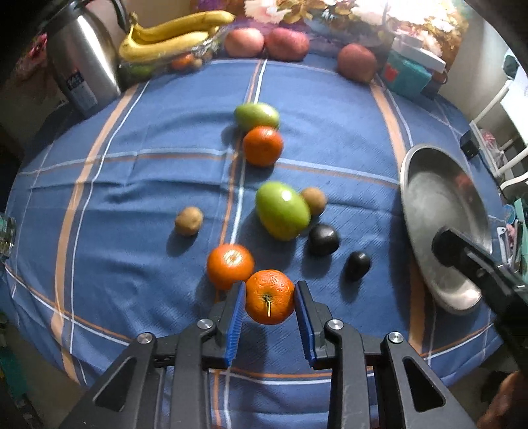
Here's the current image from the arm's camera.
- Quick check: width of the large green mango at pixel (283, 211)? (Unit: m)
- about 0.040 m
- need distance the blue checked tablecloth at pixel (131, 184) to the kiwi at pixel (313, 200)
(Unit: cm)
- about 19.4 cm
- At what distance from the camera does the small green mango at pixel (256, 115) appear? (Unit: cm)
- about 18.3 cm
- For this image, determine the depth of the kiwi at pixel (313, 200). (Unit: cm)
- about 17.3 cm
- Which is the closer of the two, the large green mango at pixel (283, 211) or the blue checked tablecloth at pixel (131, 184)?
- the large green mango
